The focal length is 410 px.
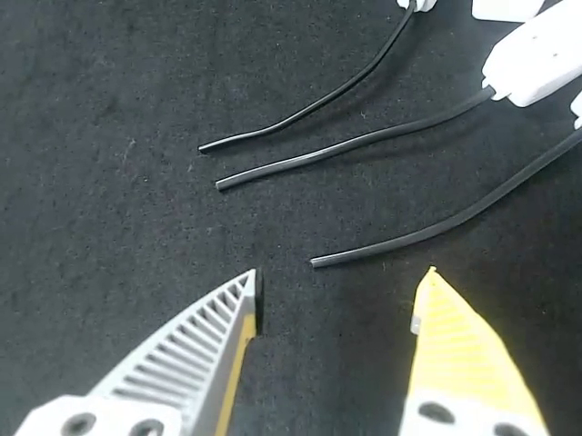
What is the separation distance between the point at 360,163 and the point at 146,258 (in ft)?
0.36

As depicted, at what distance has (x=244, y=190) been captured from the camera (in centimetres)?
19.6

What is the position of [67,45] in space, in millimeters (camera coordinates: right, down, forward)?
(-122, -95, 237)

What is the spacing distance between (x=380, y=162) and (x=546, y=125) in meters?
0.07

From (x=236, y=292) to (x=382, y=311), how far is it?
8.0cm

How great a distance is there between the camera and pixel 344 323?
0.17m

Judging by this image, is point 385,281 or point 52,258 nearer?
point 385,281

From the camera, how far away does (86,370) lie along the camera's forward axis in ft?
0.59

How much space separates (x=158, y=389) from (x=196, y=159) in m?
0.14

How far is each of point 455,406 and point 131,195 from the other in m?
0.17

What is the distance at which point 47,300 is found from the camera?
0.634ft

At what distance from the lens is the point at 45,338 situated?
188 mm

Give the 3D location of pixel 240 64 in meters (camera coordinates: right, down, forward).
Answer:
(-0.021, -0.078, 0.218)

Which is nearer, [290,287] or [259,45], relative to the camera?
[290,287]

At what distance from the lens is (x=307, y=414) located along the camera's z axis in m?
0.16

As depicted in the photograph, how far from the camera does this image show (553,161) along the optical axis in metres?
0.18

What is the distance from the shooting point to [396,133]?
7.62 inches

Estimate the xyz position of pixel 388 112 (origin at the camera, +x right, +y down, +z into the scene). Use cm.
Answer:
(5.2, -4.8, 19.9)

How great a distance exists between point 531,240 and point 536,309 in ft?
0.09

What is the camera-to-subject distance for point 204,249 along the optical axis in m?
0.19

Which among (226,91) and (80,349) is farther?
(226,91)
